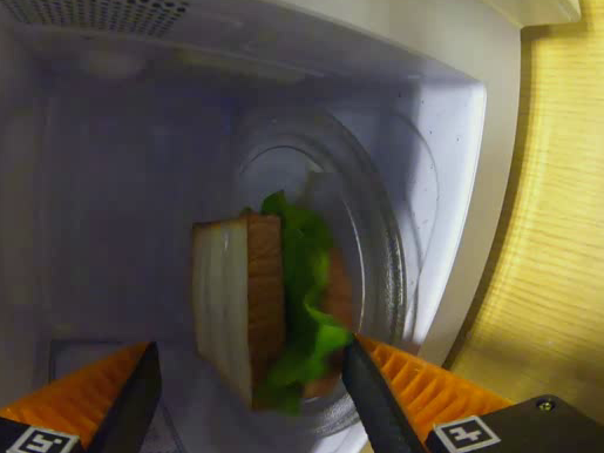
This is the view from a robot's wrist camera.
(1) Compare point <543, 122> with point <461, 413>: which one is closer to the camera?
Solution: Point <461, 413>.
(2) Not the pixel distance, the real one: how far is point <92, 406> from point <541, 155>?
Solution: About 21.4 cm.
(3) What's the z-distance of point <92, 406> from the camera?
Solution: About 8.7 cm.
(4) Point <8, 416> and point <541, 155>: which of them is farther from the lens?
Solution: Point <541, 155>.
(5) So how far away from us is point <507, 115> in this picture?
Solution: About 13.3 cm.
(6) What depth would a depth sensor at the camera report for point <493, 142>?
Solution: About 13.2 cm.
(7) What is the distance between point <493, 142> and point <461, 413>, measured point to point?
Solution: About 11.0 cm.
